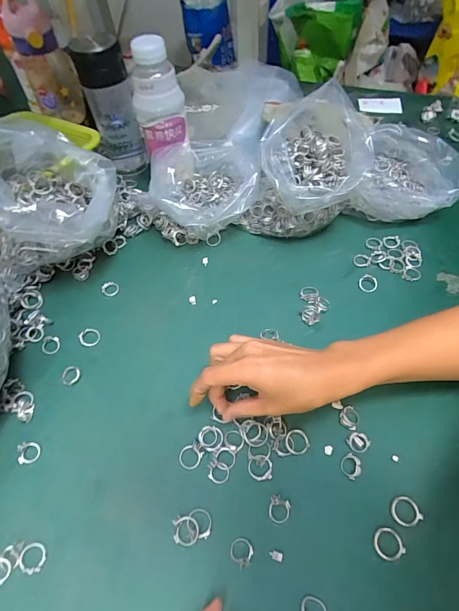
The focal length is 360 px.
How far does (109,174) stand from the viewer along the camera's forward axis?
423mm

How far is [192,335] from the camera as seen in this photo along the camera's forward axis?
0.42 m

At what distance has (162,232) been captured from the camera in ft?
1.66

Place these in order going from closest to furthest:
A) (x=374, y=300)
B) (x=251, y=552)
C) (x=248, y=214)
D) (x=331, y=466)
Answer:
(x=251, y=552) → (x=331, y=466) → (x=374, y=300) → (x=248, y=214)

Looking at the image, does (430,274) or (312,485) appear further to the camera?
(430,274)

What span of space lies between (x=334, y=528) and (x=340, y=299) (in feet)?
0.78

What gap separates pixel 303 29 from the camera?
1.43m

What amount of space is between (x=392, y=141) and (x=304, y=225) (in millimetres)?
171

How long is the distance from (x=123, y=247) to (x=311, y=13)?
1.44 metres

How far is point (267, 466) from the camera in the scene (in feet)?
1.07

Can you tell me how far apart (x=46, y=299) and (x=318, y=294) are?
1.103 ft

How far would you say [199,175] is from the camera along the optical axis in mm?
515

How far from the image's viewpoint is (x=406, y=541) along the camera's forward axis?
0.948 ft

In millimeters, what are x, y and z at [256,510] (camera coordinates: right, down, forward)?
(23, 176, 310)

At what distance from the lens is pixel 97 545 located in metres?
0.30

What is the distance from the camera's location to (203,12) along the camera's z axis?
1.71 m

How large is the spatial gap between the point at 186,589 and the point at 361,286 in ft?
1.16

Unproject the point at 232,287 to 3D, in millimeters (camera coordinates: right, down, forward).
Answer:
(4, -23, 452)

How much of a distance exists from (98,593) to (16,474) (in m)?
0.13

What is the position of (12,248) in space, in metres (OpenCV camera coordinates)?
(-0.247, -0.065, 0.411)

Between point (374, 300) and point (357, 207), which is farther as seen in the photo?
point (357, 207)

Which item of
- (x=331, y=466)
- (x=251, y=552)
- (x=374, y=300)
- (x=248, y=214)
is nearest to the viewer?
(x=251, y=552)

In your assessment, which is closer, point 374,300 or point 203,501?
point 203,501
